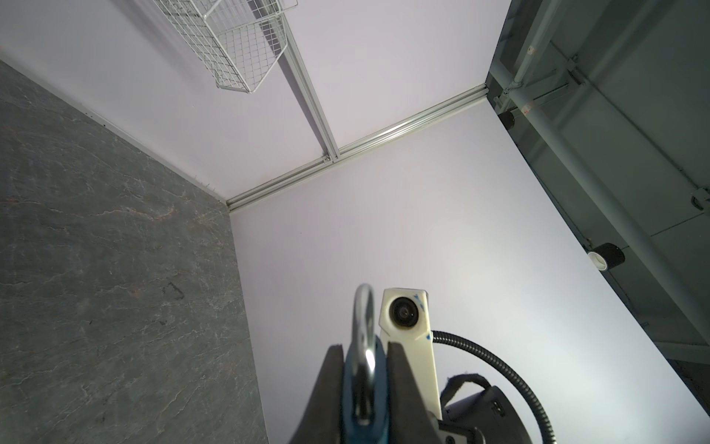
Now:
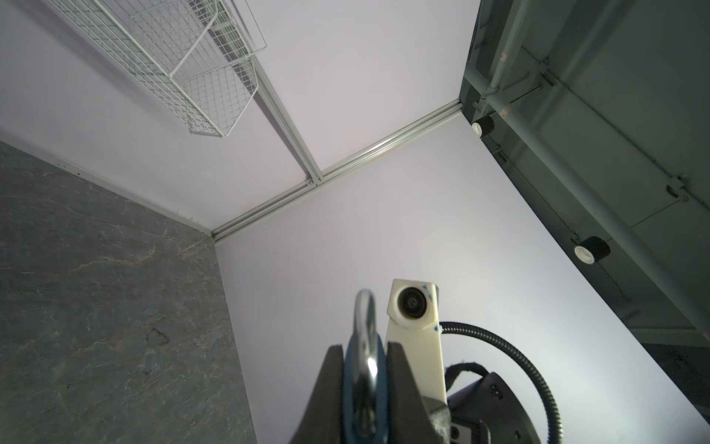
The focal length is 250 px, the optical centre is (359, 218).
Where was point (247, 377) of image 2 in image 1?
[254, 344]
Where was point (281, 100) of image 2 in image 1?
[306, 66]
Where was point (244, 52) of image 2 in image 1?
[275, 9]
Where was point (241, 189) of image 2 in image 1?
[258, 159]
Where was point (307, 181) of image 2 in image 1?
[324, 157]
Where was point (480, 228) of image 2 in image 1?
[497, 217]
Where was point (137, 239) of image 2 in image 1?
[157, 196]
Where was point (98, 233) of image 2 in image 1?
[121, 184]
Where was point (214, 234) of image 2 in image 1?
[229, 204]
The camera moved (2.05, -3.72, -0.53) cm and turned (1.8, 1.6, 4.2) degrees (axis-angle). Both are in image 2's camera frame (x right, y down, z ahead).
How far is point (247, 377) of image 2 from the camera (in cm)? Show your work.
In image 1: (254, 344)
Lens distortion: small, but non-square pixels can throw off triangulation
Depth by eye: about 68.4 cm
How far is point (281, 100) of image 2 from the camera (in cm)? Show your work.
In image 1: (306, 66)
Lens distortion: small, but non-square pixels can throw off triangulation
Depth by eye: about 57.0 cm
